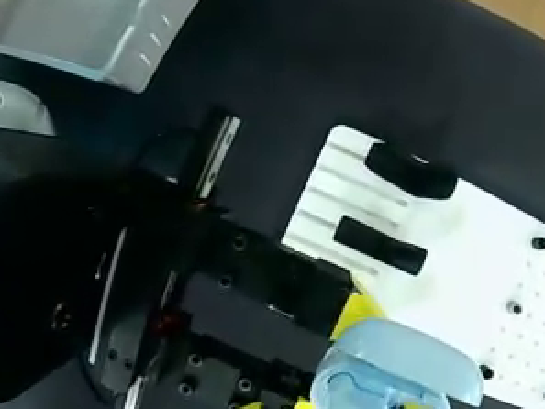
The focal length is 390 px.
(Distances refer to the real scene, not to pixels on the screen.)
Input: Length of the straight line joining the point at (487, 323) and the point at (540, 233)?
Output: 9.2 centimetres
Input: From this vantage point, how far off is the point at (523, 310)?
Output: 26.7 centimetres
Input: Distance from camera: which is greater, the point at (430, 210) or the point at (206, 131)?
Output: The point at (430, 210)
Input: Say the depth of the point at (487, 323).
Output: 27.1 centimetres
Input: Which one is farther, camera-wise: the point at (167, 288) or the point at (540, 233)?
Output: The point at (540, 233)
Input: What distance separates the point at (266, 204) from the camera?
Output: 31.6 centimetres
